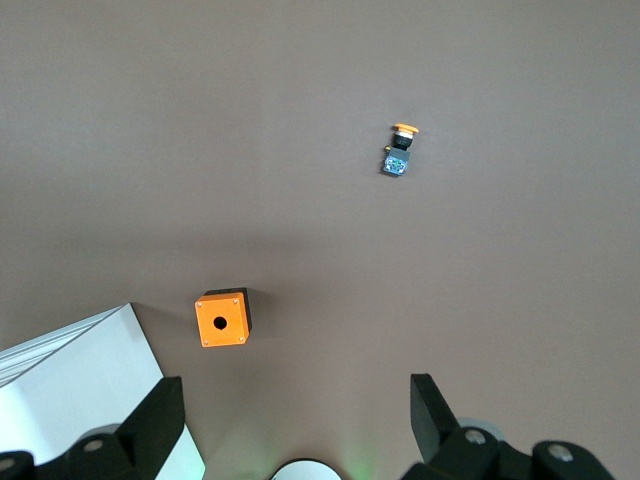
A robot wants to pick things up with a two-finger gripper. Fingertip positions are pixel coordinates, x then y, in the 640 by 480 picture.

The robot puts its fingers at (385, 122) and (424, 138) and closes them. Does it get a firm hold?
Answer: Yes

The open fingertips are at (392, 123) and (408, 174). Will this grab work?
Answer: Yes

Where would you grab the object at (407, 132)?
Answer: [[382, 145], [414, 155]]

